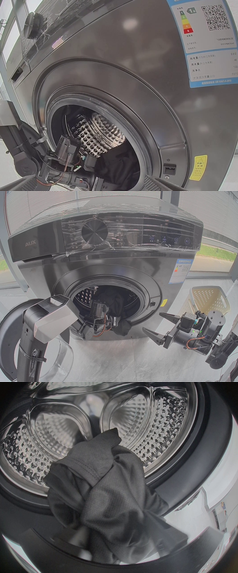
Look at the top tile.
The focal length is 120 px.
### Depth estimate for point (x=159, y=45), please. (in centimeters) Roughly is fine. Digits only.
13

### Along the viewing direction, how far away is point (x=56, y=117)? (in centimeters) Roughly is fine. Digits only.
30

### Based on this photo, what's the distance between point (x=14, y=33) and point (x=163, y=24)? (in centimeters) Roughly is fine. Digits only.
226

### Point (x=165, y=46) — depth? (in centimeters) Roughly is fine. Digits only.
13

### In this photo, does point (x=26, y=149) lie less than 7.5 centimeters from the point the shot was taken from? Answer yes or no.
no

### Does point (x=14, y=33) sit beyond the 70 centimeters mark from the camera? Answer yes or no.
yes

